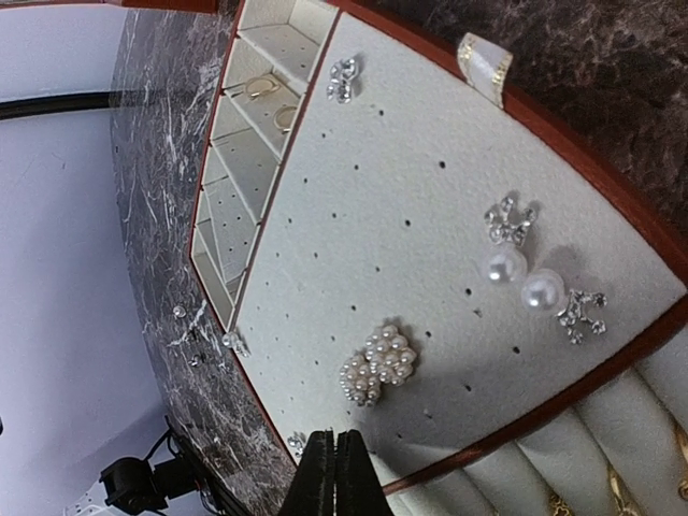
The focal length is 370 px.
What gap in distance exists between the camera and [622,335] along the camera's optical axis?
0.045 m

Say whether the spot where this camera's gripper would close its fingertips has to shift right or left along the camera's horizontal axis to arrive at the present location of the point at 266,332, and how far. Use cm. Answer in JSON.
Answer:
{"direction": "left", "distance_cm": 2.6}

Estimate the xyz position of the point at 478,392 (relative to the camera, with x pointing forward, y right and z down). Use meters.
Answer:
(0.067, 0.029, 0.027)

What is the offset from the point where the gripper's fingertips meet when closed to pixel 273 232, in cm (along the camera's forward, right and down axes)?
(2.3, -2.0, -6.0)

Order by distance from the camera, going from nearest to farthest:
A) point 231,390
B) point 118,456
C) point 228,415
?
point 231,390
point 228,415
point 118,456

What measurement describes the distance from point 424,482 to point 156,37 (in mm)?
404

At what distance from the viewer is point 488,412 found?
0.216 ft

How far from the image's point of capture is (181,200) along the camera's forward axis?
10.71 inches

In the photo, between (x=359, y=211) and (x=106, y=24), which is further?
(x=106, y=24)

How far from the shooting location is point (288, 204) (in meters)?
0.106

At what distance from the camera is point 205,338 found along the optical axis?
281mm

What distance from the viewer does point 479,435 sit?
0.221 ft

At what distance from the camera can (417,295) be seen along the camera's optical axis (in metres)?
0.075

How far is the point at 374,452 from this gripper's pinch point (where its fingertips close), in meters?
0.012

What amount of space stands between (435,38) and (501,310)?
0.055 metres

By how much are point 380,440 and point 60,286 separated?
752mm

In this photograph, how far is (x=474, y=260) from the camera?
0.210 ft

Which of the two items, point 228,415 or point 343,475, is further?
point 228,415

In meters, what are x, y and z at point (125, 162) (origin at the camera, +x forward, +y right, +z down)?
(0.505, -0.329, -0.151)

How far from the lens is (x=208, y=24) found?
0.190 meters

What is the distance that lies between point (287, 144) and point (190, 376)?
0.336 metres

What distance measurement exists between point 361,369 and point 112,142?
74.6 centimetres

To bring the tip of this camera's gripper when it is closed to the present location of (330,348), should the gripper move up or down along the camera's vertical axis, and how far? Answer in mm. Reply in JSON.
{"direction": "up", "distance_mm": 26}

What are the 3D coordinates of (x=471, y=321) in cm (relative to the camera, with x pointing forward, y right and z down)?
(6.7, 2.6, 1.2)

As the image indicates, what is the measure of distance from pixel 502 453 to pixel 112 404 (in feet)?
2.544

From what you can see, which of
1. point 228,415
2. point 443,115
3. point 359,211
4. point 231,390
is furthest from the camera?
point 228,415

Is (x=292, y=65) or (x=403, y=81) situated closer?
(x=403, y=81)
